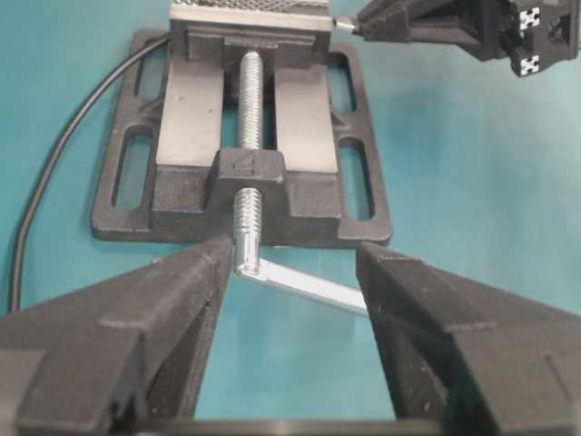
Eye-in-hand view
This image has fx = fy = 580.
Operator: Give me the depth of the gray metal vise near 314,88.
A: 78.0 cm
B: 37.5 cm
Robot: B
